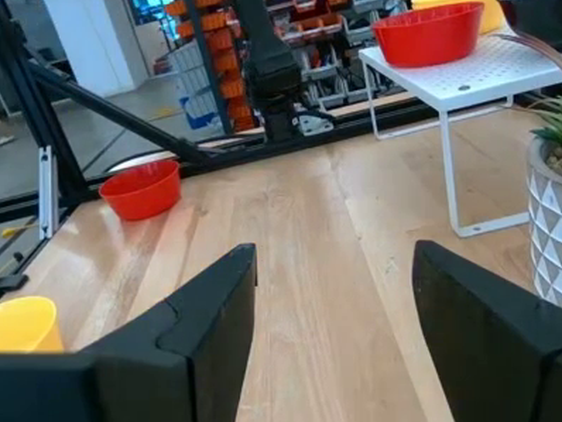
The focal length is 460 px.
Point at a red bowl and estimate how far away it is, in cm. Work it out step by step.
Pixel: (428, 37)
Edges: (381, 46), (479, 27)
Span in the image = √((479 - 381)² + (46 - 27)²) = 100 px
True span ≈ 10.1 cm
Depth = focal length · true span / span in the image = 460 · 10.1 / 100 = 46.5 cm
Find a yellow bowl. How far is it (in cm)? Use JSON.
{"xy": [13, 328], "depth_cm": 41.4}
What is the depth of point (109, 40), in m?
4.345
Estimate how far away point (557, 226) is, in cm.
24.6
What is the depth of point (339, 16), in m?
2.107
